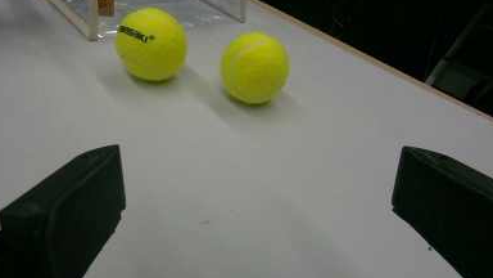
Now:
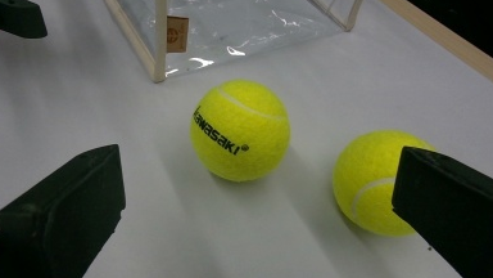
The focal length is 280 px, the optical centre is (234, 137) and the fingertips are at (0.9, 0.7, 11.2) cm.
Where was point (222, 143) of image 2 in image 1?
[136, 36]
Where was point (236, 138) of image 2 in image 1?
[145, 30]
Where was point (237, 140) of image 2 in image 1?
[146, 32]
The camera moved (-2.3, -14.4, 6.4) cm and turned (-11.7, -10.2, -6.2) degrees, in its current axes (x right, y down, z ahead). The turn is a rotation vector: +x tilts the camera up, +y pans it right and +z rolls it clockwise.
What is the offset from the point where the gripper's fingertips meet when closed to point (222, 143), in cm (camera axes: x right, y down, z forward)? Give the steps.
In image 1: (136, 36)
Lens distortion: small
Without the rotation = (136, 36) rotated by (11.7, 10.2, 6.2) degrees = (197, -37)
Shift in y = -37 - 143 = -180 px
Pixels from centre = -37 - 137 = -174 px
Depth = (focal length × move down - pixels from centre × move ahead) / shift = (280 × (-14.4) - (-174) × 6.4) / (-180) = (-4032 - (-1113.6)) / (-180) = -2918.4 / (-180) = 16.2 cm
Right of the camera = (x - centre x) × depth / focal length = (222 - 234) × 16.2 / 280 = -0.7 cm
Down from the camera = (y - centre y) × depth / focal length = (143 - 137) × 16.2 / 280 = 0.3 cm
From the fingertips = (right, down, depth) - fingertips = (-0.7, 0.3, 16.2) - (0.9, 0.7, 11.2) = (-1.6, -0.4, 5.0) cm
Is that point where the fingertips would close? no
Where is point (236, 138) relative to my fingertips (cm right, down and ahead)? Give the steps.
In image 1: (145, 30)
Lens distortion: small
Without the rotation = (145, 30) rotated by (11.7, 10.2, 6.2) degrees = (207, -44)
Shift in y = -44 - 138 = -182 px
Pixels from centre = -44 - 137 = -181 px
Depth = (focal length × move down - pixels from centre × move ahead) / shift = (280 × (-14.4) - (-181) × 6.4) / (-182) = (-4032 - (-1158.4)) / (-182) = -2873.6 / (-182) = 15.8 cm
Right of the camera = (x - centre x) × depth / focal length = (236 - 234) × 15.8 / 280 = 0.1 cm
Down from the camera = (y - centre y) × depth / focal length = (138 - 137) × 15.8 / 280 = 0.1 cm
From the fingertips = (right, down, depth) - fingertips = (0.1, 0.1, 15.8) - (0.9, 0.7, 11.2) = (-0.8, -0.6, 4.6) cm
Is that point where the fingertips would close? no
